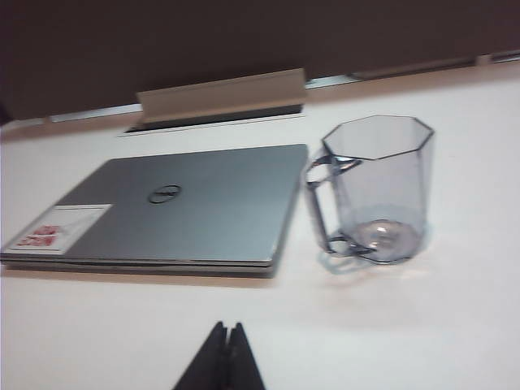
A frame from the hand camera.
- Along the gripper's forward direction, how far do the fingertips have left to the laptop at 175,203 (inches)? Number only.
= 11.5
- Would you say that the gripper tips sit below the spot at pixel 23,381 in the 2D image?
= nope
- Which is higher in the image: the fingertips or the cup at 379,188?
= the cup at 379,188
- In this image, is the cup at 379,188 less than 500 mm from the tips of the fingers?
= yep
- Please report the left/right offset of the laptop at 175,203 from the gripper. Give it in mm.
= 100 to the left
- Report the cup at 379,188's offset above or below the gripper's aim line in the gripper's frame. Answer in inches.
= 2.2 down
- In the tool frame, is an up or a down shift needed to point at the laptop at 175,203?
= down
